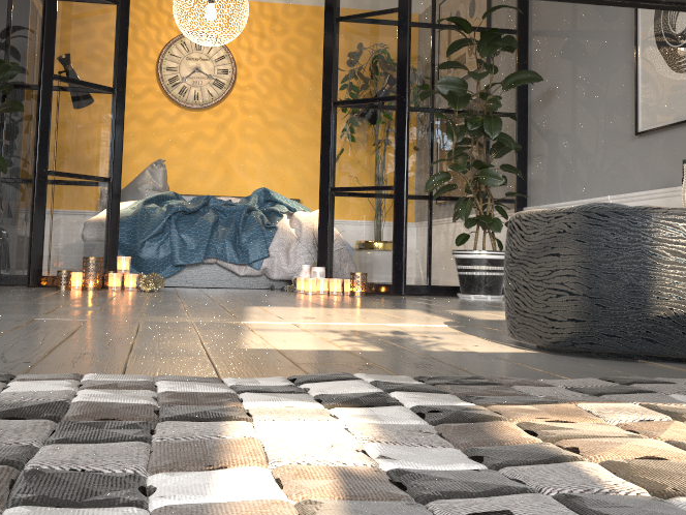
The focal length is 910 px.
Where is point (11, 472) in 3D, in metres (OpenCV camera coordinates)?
(-0.26, 0.17, 0.74)

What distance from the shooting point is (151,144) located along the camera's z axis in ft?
27.0

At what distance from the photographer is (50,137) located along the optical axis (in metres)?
5.13

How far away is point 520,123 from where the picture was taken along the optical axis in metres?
6.11

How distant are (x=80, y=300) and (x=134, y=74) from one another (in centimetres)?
467

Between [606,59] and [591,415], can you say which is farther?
[606,59]

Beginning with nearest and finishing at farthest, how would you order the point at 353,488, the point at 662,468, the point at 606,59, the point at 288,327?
the point at 353,488 → the point at 662,468 → the point at 288,327 → the point at 606,59

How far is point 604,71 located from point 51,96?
10.3 ft

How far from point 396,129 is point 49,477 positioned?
4.94m

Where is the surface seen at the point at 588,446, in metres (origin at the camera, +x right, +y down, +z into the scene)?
(0.24, 0.18, 0.92)

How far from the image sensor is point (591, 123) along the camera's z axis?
17.1 feet

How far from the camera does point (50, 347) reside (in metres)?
1.93

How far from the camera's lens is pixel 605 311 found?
202 cm

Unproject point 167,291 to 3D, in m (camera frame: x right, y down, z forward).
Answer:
(-1.03, 0.20, 5.39)

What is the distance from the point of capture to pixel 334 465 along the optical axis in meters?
0.80

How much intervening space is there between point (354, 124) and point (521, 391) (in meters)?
4.49

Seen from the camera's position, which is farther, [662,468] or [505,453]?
[505,453]

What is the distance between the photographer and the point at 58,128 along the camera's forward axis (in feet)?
17.0

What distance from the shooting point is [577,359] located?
2058mm

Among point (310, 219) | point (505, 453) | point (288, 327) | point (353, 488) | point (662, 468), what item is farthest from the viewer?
point (310, 219)

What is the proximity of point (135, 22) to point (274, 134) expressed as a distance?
1639 mm

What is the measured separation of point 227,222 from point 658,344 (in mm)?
4607

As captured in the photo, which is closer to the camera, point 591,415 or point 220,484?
point 220,484
